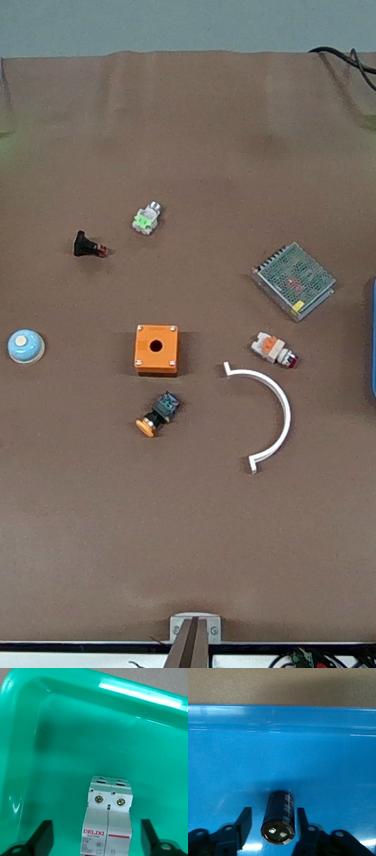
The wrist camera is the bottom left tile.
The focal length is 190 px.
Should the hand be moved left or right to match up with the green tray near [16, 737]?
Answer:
left
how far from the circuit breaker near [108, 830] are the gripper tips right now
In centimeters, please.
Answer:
3.3 cm
